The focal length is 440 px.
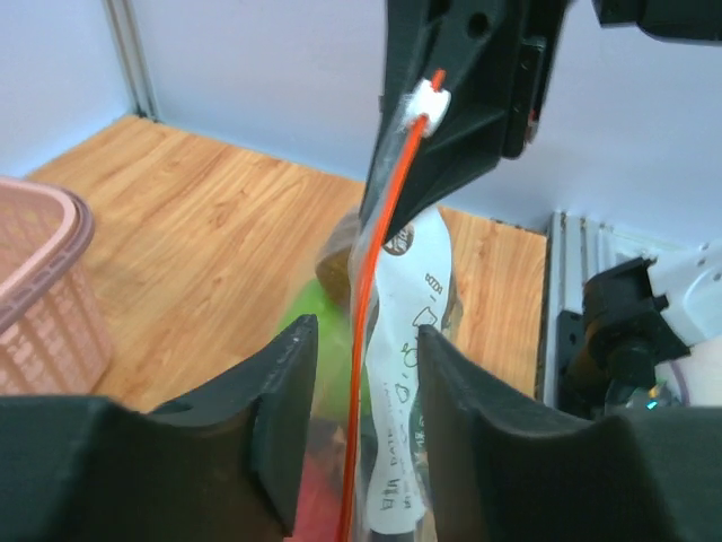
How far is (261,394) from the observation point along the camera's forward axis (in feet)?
0.269

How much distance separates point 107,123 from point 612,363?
31.65 inches

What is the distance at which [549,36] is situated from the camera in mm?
176

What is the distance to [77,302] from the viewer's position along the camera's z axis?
33.4 cm

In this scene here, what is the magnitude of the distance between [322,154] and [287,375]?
69.6 cm

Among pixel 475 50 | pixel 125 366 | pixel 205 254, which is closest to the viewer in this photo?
pixel 475 50

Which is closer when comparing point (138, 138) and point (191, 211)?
point (191, 211)

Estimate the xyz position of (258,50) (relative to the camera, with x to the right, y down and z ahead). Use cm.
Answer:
(-16.5, -33.9, 66.0)

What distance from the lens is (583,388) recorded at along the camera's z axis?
1.407ft

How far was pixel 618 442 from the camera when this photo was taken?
34 mm

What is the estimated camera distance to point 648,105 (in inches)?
21.63

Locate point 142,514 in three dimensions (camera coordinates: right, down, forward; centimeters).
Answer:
(-2.2, 2.3, 4.2)

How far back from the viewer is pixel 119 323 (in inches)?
17.98

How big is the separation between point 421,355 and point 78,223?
0.291 meters

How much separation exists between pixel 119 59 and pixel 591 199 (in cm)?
78.5

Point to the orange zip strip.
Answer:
(358, 338)

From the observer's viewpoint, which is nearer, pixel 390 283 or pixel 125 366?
pixel 390 283

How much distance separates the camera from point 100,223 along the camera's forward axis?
0.556 m
